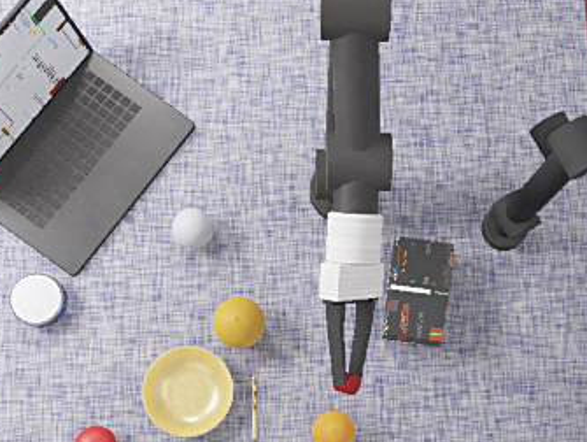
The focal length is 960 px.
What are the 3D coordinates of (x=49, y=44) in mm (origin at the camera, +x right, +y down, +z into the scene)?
(-386, -278, 1588)

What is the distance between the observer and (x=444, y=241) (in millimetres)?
1611

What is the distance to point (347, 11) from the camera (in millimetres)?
1190

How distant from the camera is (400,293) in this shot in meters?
1.523

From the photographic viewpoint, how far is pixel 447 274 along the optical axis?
1530 millimetres

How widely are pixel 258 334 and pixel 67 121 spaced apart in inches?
19.26

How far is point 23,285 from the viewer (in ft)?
5.125

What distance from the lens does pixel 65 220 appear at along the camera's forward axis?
161.2 centimetres

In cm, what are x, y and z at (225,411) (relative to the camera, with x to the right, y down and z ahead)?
(-10.8, 30.2, 151.3)

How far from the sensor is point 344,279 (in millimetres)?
1277

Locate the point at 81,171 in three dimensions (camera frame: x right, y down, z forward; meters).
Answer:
(-0.350, -0.081, 1.632)

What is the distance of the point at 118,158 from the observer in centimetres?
163.8

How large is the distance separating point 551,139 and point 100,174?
0.769 m

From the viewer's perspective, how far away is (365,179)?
1276 mm
